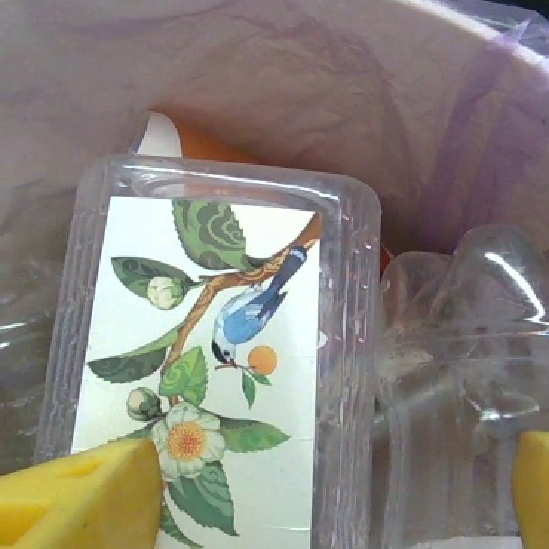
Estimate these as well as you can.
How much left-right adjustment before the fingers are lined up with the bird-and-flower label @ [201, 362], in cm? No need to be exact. Roughly 2 cm to the left.
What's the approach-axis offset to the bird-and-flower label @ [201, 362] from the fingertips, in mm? Still 8 mm.
